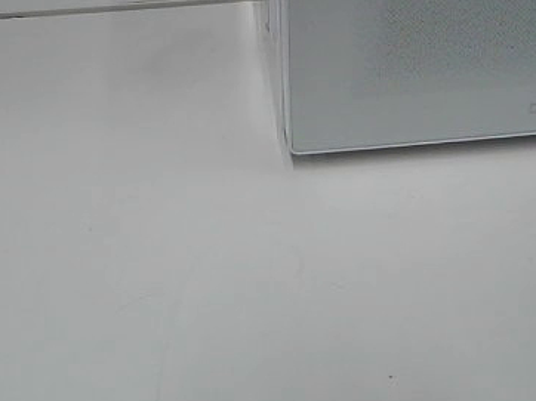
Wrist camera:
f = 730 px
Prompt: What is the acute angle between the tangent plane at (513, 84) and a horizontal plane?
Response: ~90°

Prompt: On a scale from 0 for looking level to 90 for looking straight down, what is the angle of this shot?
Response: ~44°

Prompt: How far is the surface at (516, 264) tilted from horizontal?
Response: ~0°

